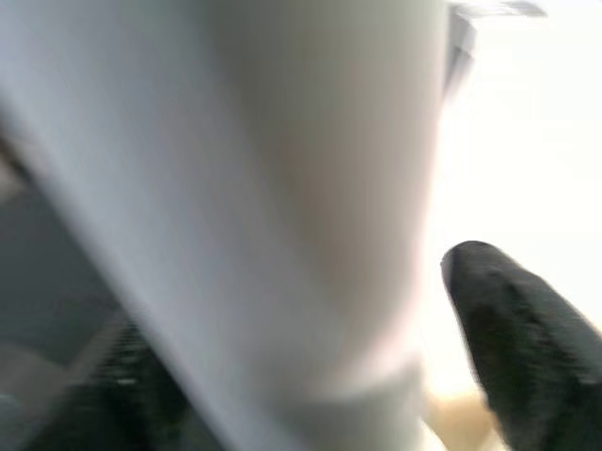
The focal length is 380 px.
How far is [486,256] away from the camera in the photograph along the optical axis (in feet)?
0.266

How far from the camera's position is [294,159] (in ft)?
0.140

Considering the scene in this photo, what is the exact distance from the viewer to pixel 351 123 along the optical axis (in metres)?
0.041

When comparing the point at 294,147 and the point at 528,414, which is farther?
the point at 528,414

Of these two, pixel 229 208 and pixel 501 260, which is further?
pixel 501 260

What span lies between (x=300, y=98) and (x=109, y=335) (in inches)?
2.00

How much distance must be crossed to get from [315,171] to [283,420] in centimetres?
4.7

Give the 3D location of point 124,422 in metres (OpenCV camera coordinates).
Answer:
(-0.028, 0.032, 0.061)

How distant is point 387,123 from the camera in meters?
0.042

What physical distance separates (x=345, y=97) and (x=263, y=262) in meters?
0.023

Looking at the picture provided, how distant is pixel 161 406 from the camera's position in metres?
0.065

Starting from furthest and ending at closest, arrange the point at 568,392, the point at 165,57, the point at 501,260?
the point at 501,260
the point at 568,392
the point at 165,57

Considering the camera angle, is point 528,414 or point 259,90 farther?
point 528,414

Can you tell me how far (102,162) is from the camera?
2.63 inches

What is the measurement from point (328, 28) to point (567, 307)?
58 millimetres

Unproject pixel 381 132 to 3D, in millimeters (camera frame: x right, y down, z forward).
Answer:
(9, -10, 42)

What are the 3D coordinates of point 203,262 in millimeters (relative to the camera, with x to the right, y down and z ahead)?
(-13, 5, 49)

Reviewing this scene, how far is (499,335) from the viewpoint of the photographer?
0.071 m

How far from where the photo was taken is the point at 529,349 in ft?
0.210

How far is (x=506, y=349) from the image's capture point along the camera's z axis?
0.069 meters

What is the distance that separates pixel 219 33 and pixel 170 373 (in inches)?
2.15

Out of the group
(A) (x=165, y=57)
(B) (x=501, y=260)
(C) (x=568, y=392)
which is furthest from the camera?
(B) (x=501, y=260)
